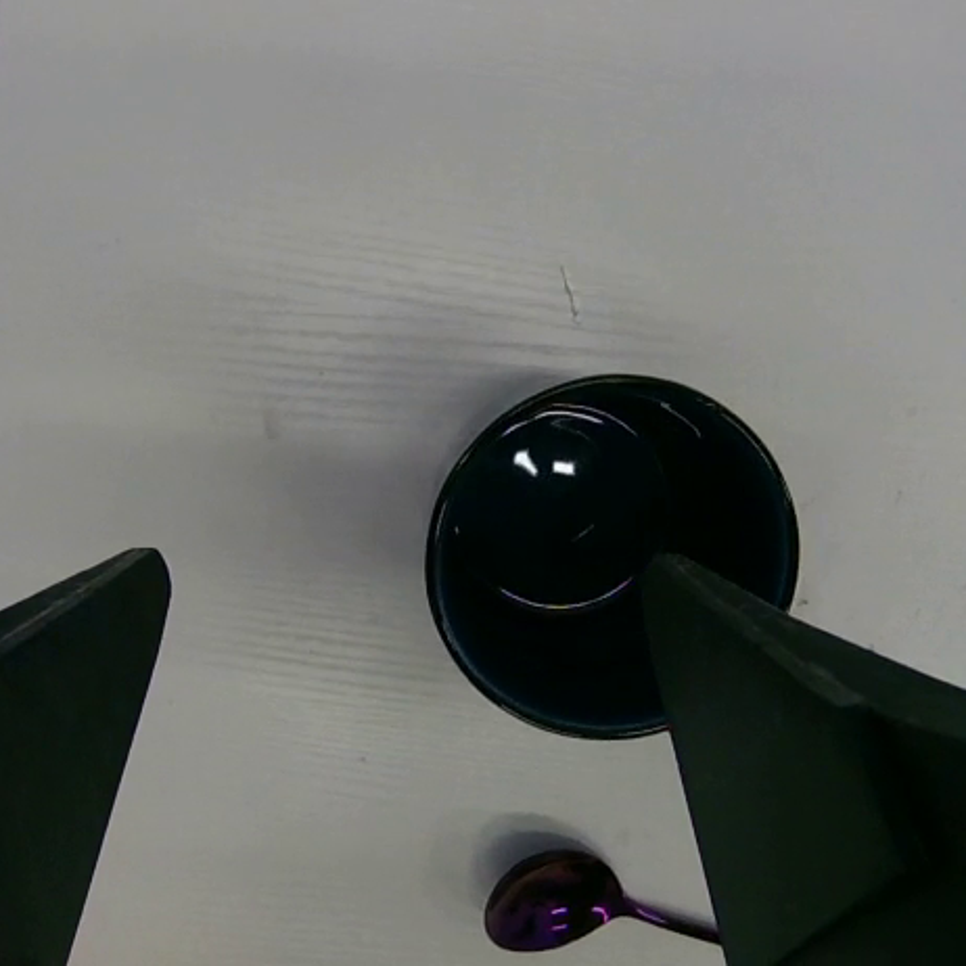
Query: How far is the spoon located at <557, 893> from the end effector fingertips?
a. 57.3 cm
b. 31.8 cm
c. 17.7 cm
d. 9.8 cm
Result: c
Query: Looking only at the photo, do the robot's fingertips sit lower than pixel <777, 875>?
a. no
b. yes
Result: a
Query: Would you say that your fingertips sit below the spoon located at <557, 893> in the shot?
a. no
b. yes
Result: a
